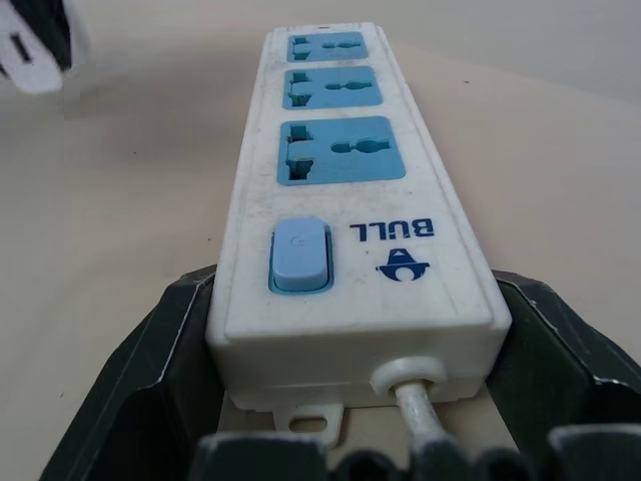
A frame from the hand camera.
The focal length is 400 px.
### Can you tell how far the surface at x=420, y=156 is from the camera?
The surface at x=420, y=156 sits 0.104 metres from the camera.

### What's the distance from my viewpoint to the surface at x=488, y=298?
Relative to the camera, the surface at x=488, y=298 sits at a depth of 0.071 metres.

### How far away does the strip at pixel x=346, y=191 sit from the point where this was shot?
The depth of the strip at pixel x=346, y=191 is 0.094 metres.

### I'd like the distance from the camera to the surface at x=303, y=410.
The surface at x=303, y=410 has a depth from the camera of 0.086 metres.

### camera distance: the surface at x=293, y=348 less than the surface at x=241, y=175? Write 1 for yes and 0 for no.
1

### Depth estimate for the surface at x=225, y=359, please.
In this image, the depth of the surface at x=225, y=359 is roughly 0.071 metres.

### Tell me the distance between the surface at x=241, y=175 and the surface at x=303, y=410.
The estimated distance from the surface at x=303, y=410 to the surface at x=241, y=175 is 0.059 metres.

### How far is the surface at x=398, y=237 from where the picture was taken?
The distance from the camera to the surface at x=398, y=237 is 0.082 metres.

